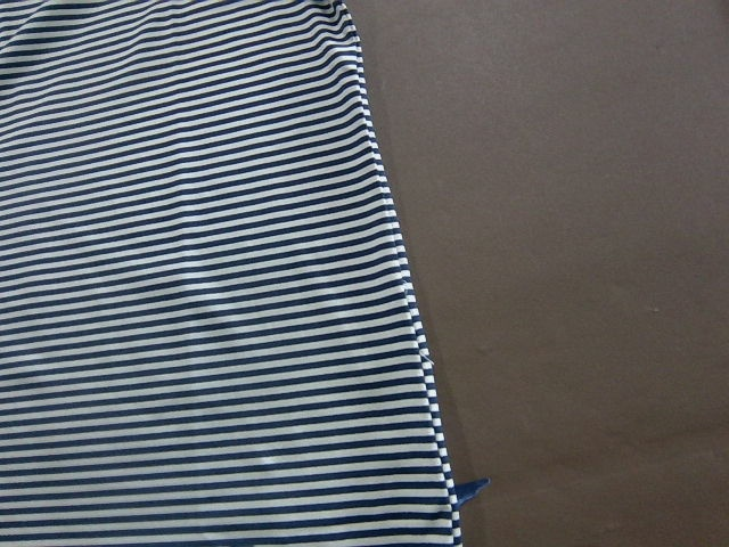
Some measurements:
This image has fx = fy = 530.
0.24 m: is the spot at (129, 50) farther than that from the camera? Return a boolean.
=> true
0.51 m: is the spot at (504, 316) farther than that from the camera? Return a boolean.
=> false
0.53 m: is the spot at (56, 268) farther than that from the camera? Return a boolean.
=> false
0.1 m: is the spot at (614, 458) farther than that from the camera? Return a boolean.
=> true
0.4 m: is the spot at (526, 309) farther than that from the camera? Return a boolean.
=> false
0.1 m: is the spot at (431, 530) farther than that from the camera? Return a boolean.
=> true
